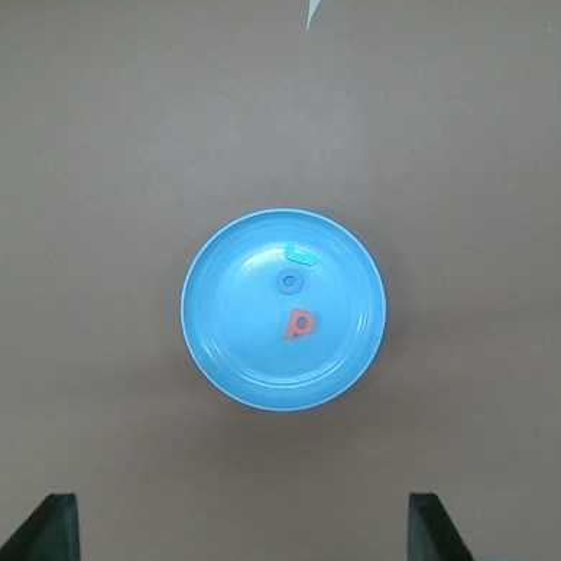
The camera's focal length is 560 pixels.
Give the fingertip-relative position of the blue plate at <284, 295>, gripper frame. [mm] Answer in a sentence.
Travel 13 millimeters right, 26 millimeters up and 398 millimeters forward.
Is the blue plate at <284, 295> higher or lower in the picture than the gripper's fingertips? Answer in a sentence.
In the picture, the blue plate at <284, 295> appears higher than the gripper's fingertips.
